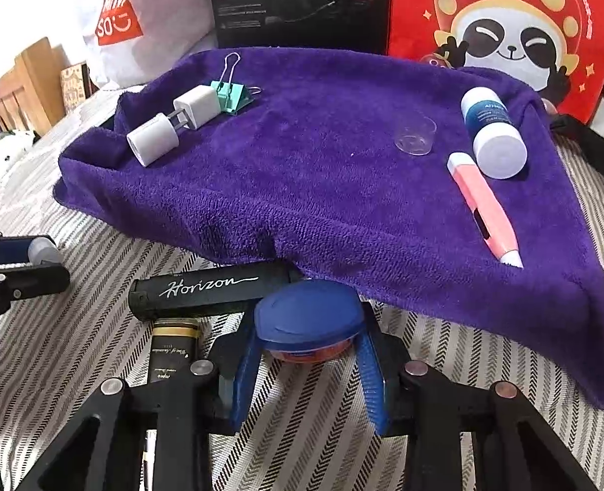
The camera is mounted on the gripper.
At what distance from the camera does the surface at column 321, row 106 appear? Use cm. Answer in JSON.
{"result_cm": 22.7}
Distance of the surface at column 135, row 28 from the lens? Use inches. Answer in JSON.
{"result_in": 9.6}
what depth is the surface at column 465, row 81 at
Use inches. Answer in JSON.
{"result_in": 7.9}
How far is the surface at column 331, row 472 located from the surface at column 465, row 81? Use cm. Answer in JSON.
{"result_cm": 27.9}
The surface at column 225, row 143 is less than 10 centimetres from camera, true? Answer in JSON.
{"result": false}
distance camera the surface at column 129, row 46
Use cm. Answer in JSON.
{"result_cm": 26.5}
